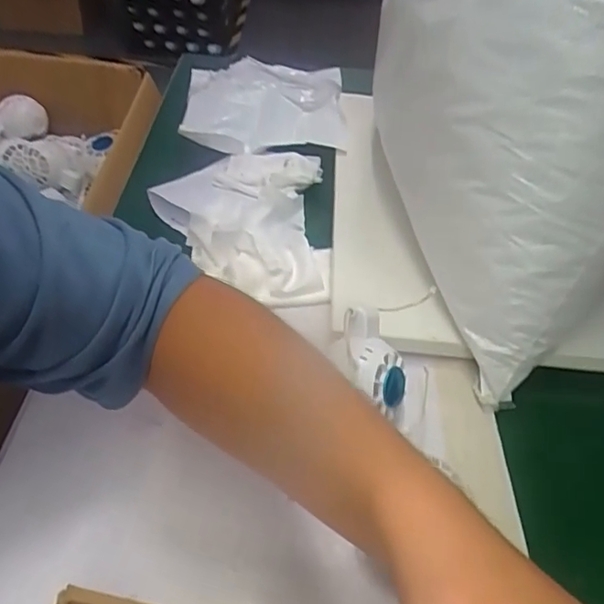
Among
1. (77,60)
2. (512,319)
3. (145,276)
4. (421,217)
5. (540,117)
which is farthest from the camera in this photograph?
(77,60)

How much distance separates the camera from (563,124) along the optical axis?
357mm

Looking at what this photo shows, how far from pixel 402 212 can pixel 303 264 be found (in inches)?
4.02

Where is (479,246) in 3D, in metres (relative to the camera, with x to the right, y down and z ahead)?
(0.123, -0.039, 0.404)

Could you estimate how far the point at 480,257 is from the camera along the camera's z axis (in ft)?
1.33

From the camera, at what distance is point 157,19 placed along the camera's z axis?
2.54 meters

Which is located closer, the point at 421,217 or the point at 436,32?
the point at 436,32

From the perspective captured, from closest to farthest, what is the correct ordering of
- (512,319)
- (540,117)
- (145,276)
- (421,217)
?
(145,276), (540,117), (512,319), (421,217)

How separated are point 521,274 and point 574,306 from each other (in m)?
0.05

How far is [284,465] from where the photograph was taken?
27.6cm

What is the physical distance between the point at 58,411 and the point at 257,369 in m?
0.18

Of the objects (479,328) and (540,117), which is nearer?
(540,117)

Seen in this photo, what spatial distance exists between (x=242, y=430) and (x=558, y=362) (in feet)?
0.89

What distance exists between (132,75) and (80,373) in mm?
568

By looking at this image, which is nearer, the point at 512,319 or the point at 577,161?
the point at 577,161

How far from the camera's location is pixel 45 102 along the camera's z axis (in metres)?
0.79

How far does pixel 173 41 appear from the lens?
2592mm

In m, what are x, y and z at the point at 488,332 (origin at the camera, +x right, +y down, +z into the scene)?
(0.132, 0.022, 0.412)

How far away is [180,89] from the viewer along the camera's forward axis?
2.613ft

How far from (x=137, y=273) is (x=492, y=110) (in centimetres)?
24.2

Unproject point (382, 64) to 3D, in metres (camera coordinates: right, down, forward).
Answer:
(0.071, -0.208, 0.506)

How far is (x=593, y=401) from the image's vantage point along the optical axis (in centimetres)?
48.5

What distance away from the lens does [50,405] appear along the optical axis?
15.36 inches
